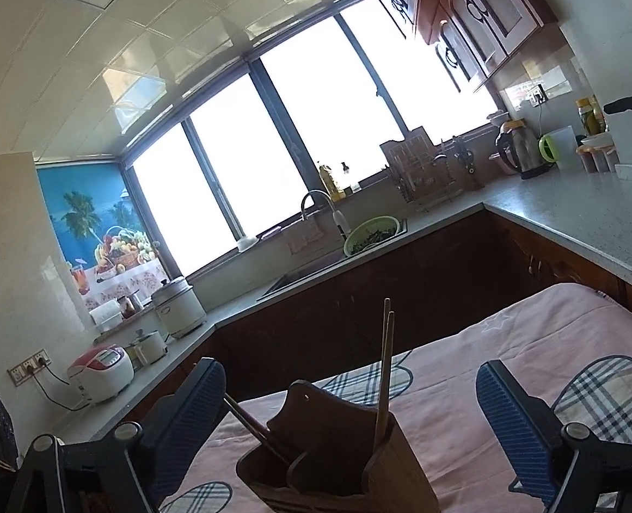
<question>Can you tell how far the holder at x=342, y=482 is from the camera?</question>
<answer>about 238 mm</answer>
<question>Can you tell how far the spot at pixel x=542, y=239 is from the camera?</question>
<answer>about 718 mm</answer>
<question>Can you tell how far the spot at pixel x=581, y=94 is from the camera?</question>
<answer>about 929 mm</answer>
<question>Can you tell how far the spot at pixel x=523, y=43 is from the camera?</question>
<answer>about 747 mm</answer>
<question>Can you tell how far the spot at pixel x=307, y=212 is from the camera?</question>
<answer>about 2144 mm</answer>
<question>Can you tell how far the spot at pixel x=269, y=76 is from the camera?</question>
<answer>about 2109 mm</answer>
